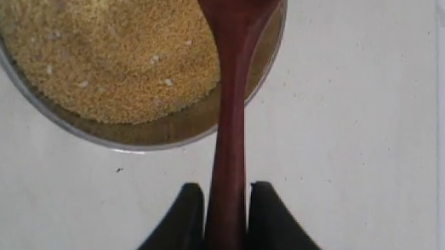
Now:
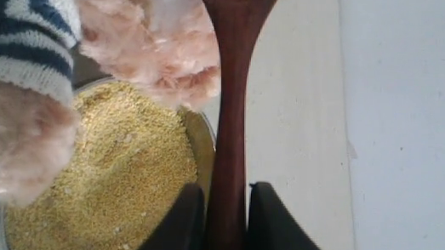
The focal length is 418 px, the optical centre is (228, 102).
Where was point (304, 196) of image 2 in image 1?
[382, 68]
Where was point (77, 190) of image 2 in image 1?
out of view
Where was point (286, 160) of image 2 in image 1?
[362, 20]
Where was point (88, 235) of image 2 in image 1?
[118, 58]
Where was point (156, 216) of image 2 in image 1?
[204, 47]
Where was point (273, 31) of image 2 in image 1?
out of view
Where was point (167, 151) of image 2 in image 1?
out of view
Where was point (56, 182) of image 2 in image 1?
out of view
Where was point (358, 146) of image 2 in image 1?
out of view
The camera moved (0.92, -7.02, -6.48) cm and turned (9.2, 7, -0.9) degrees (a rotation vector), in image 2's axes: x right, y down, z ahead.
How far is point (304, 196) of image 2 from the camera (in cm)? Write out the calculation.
In image 1: (382, 68)
Lens distortion: small
With the camera's turn undone = (382, 68) rotated by (-9.2, -7, 0.9) degrees = (326, 137)
Parallax in y = 137 - 196 = -59 px
Pixels from centre = 137 - 102 = 35 px
Depth = (focal length * move down - pixels from centre * move ahead) / parallax = (418 * (-7.02) - 35 * (-6.48)) / (-59) = (-2934.36 - (-226.8)) / (-59) = -2707.56 / (-59) = 45.9 cm
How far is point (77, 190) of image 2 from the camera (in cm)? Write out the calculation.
In image 1: out of view, so can't triangulate
Estimated depth ≈ 24.3 cm
